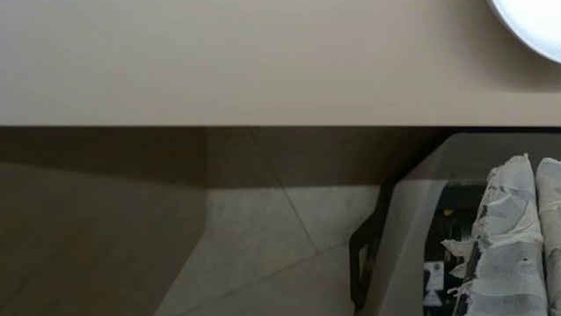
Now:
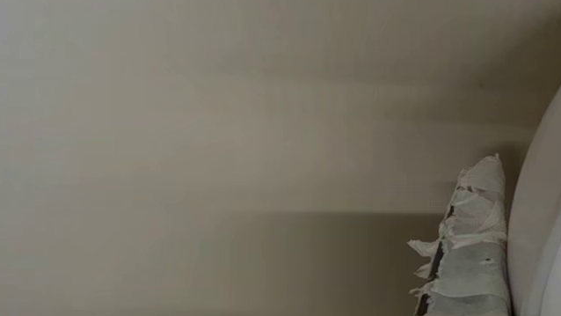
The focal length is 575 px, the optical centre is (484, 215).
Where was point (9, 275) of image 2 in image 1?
[225, 17]
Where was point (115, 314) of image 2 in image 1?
[276, 46]
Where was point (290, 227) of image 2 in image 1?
out of view
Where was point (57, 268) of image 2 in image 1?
[251, 13]
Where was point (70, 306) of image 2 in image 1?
[253, 40]
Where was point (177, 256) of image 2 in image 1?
[313, 6]
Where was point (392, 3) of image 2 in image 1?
out of view
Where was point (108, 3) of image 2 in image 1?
out of view
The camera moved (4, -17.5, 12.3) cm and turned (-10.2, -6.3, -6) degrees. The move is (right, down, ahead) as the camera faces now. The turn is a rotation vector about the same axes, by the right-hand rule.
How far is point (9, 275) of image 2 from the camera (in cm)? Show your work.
In image 1: (225, 17)
Lens distortion: small
Corrected for the turn = (225, 17) rotated by (10.2, 6.3, 6) degrees = (308, -120)
Shift in y = -120 − 275 = -395 px
Pixels from centre = -120 − 215 = -335 px
Depth = (focal length × move down − pixels from centre × move ahead) / shift = (575 × (-17.5) − (-335) × 12.3) / (-395) = (-10062.5 − (-4120.5)) / (-395) = -5942 / (-395) = 15.0 cm
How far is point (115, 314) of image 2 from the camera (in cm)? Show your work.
In image 1: (276, 46)
Lens distortion: small
Corrected for the turn = (276, 46) rotated by (10.2, 6.3, 6) degrees = (357, -84)
Shift in y = -84 − 314 = -398 px
Pixels from centre = -84 − 215 = -299 px
Depth = (focal length × move down − pixels from centre × move ahead) / shift = (575 × (-17.5) − (-299) × 12.3) / (-398) = (-10062.5 − (-3677.7)) / (-398) = -6384.8 / (-398) = 16.0 cm
